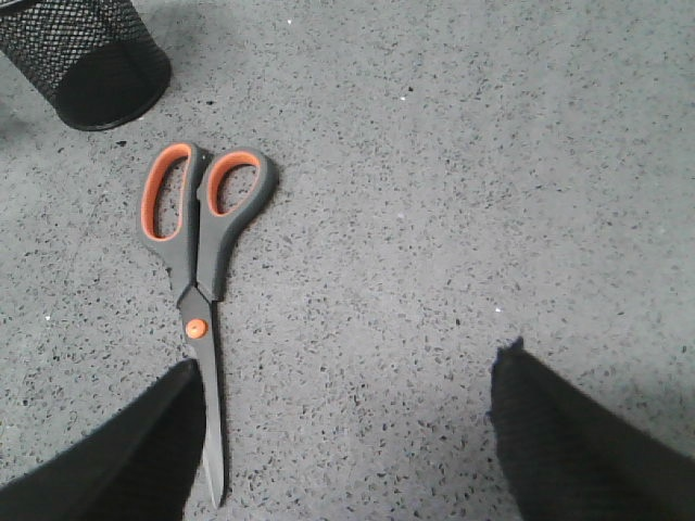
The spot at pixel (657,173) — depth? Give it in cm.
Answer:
About 26.9 centimeters
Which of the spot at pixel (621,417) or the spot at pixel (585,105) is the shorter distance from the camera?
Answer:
The spot at pixel (621,417)
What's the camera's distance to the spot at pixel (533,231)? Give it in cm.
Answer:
About 26.5 centimeters
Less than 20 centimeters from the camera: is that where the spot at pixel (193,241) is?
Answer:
No
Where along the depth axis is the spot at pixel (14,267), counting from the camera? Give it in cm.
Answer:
About 30.9 centimeters
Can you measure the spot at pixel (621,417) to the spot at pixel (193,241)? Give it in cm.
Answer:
About 21.9 centimeters
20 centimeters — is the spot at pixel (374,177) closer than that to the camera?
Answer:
No
